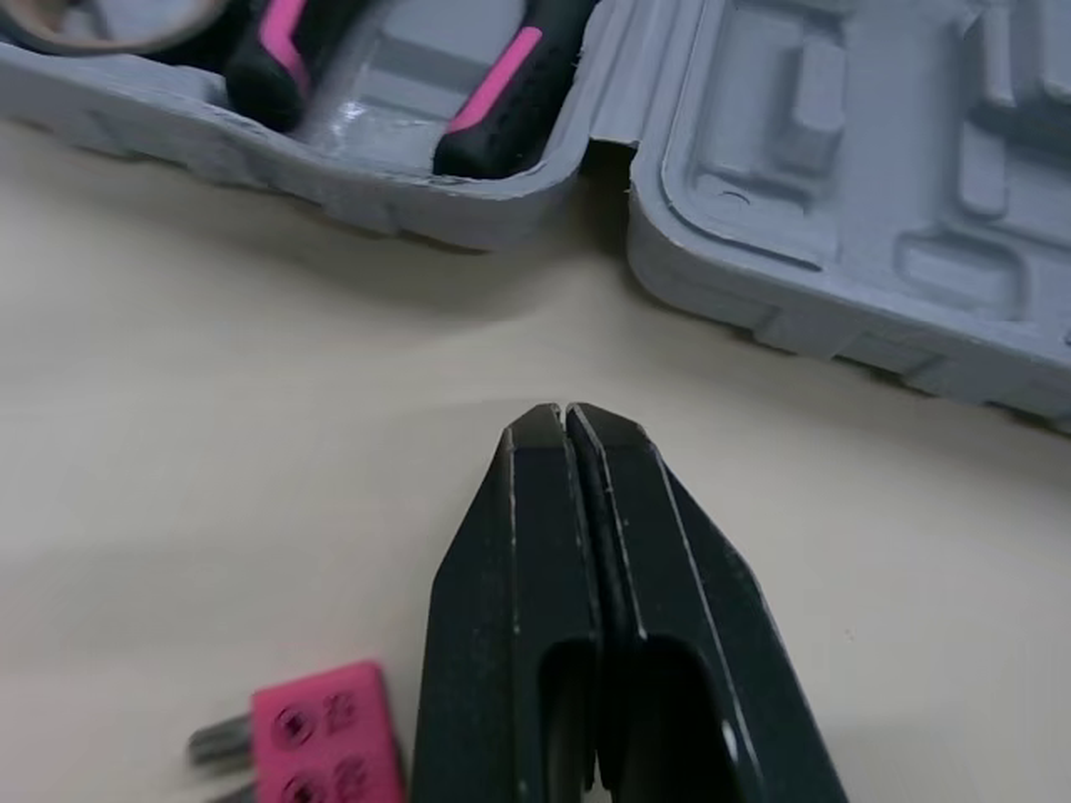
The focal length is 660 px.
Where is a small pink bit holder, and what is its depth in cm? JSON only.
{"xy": [327, 736], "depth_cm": 8.1}
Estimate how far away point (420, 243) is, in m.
0.11
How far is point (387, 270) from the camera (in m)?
0.11
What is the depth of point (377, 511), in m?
0.10
